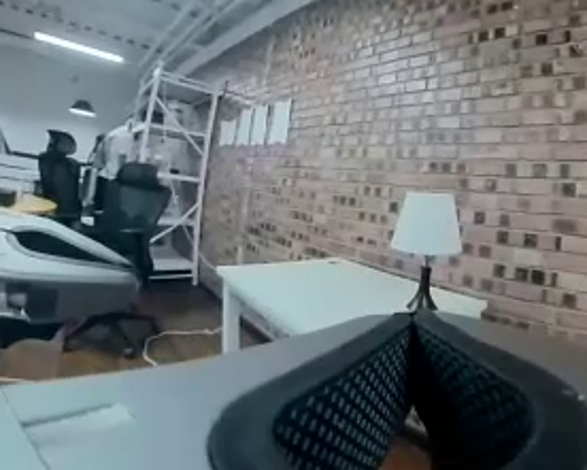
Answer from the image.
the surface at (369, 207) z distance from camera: 1463 millimetres
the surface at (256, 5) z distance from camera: 2590 millimetres
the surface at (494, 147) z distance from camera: 933 millimetres
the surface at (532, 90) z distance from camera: 787 millimetres
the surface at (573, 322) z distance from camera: 756 millimetres
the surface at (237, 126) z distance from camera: 2696 millimetres
